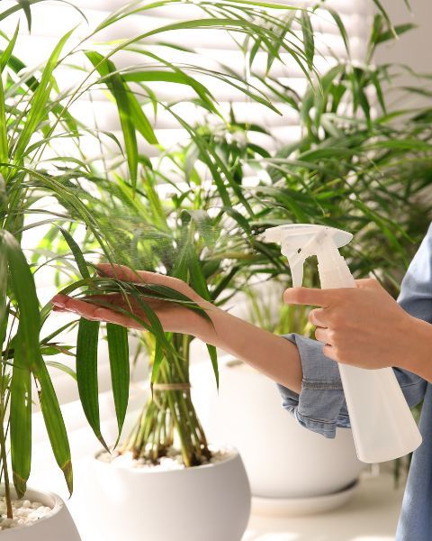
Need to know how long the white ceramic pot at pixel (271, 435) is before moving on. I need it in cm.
About 29 cm.
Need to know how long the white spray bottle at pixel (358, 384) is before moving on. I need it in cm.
About 26 cm.
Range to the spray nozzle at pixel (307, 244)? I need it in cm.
About 136 cm.
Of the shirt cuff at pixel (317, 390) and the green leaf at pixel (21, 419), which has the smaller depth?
The green leaf.
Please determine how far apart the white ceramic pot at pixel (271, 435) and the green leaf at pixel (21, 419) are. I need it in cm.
About 78 cm.
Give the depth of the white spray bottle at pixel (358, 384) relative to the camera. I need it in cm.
About 139 cm.
